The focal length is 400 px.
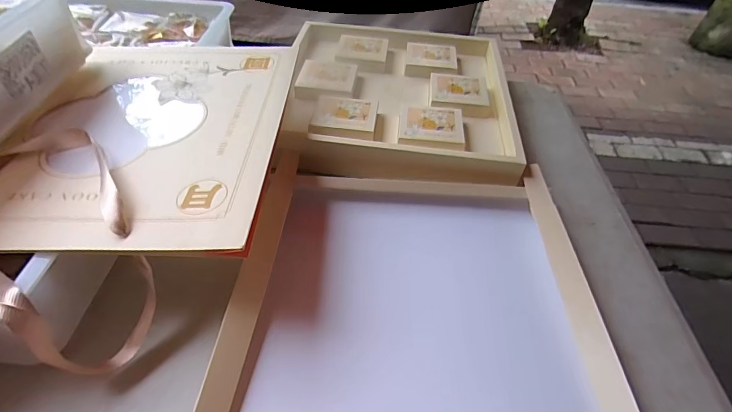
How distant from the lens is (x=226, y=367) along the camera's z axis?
335 mm

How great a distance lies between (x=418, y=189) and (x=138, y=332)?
1.107ft

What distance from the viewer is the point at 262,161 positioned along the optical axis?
388 millimetres

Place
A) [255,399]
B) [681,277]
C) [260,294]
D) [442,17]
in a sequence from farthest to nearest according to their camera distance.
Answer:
[442,17]
[681,277]
[260,294]
[255,399]

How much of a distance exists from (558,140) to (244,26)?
82.43 inches

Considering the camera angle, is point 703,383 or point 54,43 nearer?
point 703,383

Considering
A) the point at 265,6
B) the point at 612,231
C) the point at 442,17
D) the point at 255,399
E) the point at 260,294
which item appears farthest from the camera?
the point at 265,6

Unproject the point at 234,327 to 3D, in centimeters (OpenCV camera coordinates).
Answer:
(-11.6, 10.7, 35.7)

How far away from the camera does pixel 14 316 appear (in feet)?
0.95

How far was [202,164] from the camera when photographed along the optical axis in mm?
392

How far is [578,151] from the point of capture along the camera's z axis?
62.0 cm

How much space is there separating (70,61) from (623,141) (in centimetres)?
227.6

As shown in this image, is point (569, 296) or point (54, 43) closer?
point (569, 296)

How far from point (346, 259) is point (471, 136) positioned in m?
0.26

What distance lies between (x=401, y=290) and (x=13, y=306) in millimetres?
329

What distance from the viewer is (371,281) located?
44.0cm

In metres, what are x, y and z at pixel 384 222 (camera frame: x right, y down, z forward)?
(0.022, 0.020, 0.485)

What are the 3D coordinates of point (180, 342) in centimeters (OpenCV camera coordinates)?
(-17.2, 12.7, 37.6)

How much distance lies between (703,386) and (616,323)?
0.271 ft

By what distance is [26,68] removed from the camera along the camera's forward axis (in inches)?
16.76

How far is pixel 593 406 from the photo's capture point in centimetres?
33.1

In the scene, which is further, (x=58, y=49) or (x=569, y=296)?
(x=58, y=49)

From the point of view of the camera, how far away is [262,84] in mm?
495
